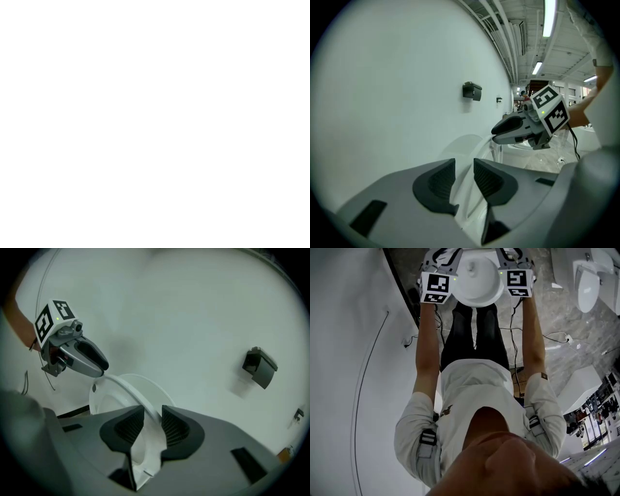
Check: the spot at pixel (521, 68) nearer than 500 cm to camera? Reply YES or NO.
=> YES
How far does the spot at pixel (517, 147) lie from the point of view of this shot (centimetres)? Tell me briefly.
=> It's 82.4 cm away.
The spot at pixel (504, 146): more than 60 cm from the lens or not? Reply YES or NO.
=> YES
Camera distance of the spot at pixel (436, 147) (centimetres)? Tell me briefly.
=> About 45.8 cm.
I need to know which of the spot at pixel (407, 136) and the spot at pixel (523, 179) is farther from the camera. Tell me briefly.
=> It would be the spot at pixel (407, 136).
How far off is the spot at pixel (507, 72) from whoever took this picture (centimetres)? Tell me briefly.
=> Approximately 291.2 cm.
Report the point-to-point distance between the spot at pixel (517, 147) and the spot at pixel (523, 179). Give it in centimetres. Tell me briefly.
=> Best guess: 106.4 cm.
